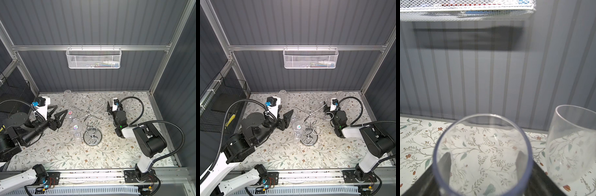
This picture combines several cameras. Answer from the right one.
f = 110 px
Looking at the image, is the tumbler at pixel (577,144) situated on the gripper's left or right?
Right
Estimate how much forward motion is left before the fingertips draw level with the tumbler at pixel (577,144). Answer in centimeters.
Around 2.5 centimeters
